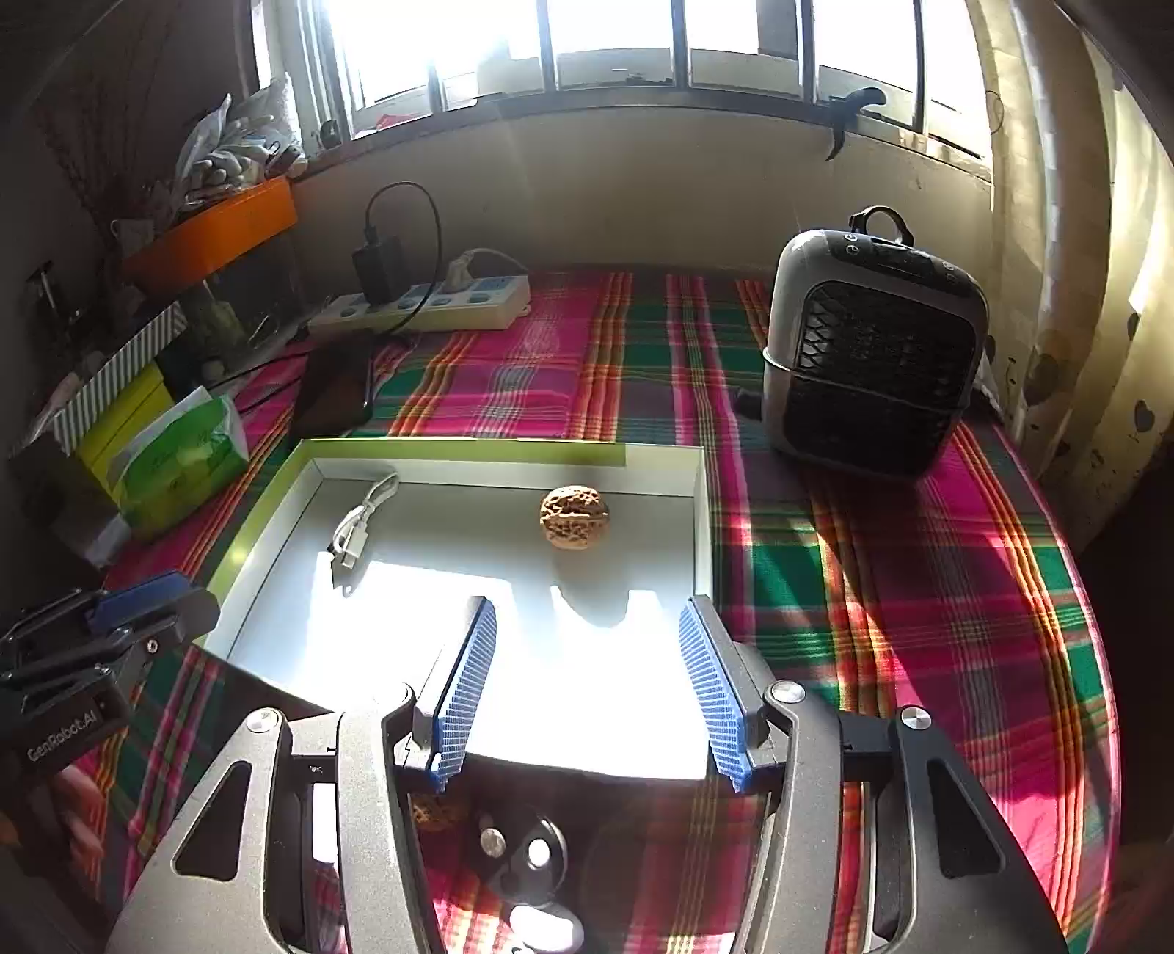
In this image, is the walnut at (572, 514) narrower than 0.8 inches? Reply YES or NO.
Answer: NO.
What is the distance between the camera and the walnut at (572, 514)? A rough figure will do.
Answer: 20 centimetres.
